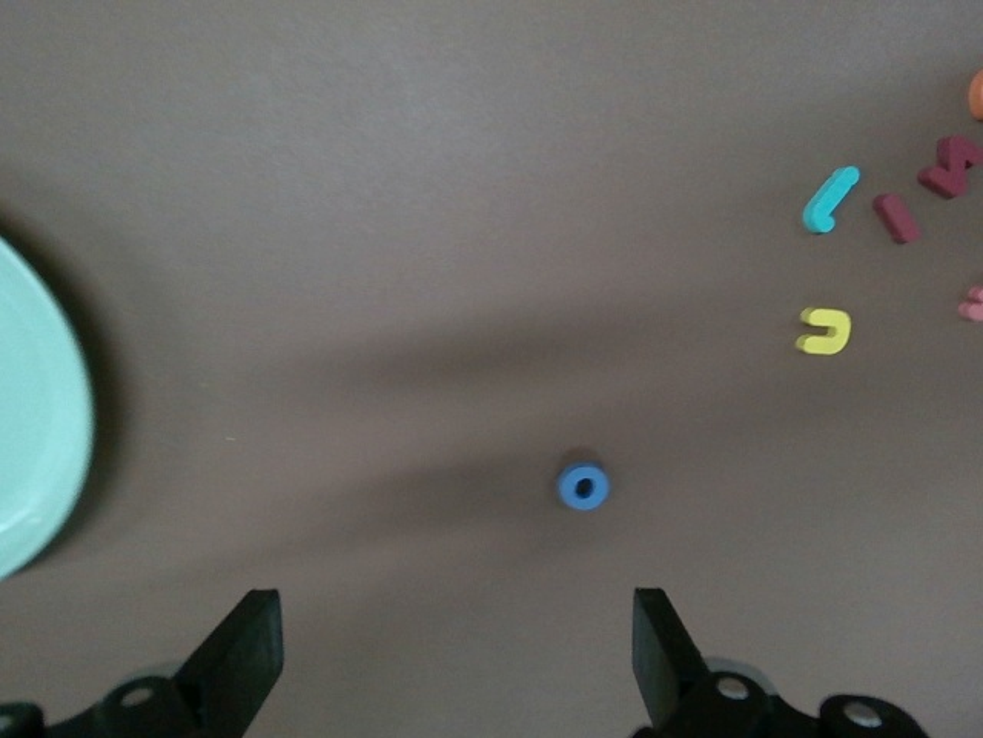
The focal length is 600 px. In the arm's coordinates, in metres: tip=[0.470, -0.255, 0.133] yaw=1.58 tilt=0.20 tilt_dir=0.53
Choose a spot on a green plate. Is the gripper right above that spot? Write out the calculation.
Green plate: pixel (46, 392)
Spot straight below the gripper: (446, 426)
Gap right in the image ≈ -0.180 m
Gap up in the image ≈ 0.030 m
Image right, in the arm's axes = (cos(yaw), sin(yaw)) = (cos(1.58), sin(1.58)) = (-0.009, 1.000)
Image up, in the arm's axes = (-sin(yaw), cos(yaw)) = (-1.000, -0.009)
Move = gap right × image right + gap up × image up = -0.180 × (-0.009, 1.000) + 0.030 × (-1.000, -0.009) = (-0.028, -0.180) m
Target = tip + move = (0.470, -0.255) + (-0.028, -0.180) = (0.442, -0.435) m
Distance to move = √((-0.028)² + (-0.180)²) = 0.182 m
Lined up (within 0.02 m)? 0.182 ≥ 0.02, so no
